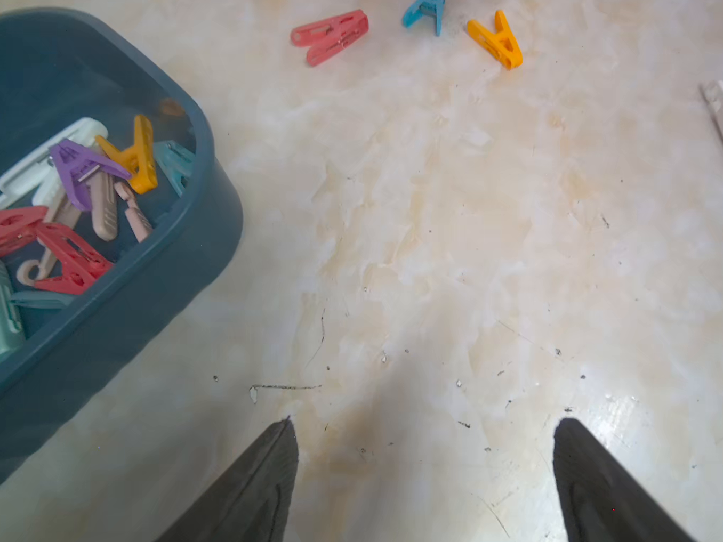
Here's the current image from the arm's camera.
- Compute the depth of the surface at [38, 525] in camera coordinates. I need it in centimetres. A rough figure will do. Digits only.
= 19
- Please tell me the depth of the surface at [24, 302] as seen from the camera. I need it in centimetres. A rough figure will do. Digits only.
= 21
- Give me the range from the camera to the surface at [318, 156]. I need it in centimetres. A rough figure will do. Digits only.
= 23
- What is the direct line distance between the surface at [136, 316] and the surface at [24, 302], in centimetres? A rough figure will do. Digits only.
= 8
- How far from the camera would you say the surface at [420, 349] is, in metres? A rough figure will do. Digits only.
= 0.19
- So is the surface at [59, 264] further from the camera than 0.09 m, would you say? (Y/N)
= Y.
